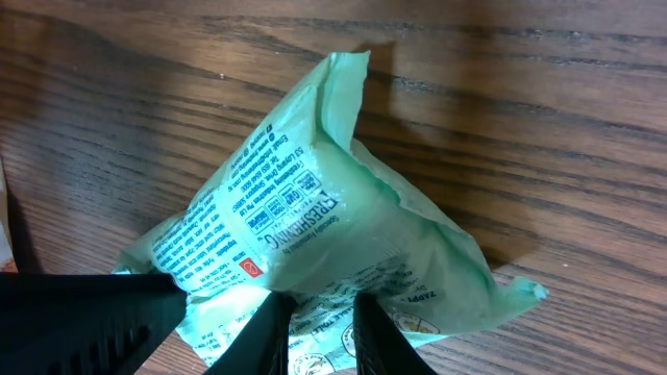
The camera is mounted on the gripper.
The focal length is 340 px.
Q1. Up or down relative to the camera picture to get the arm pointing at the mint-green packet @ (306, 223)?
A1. Up.

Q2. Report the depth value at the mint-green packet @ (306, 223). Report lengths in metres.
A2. 0.073 m.

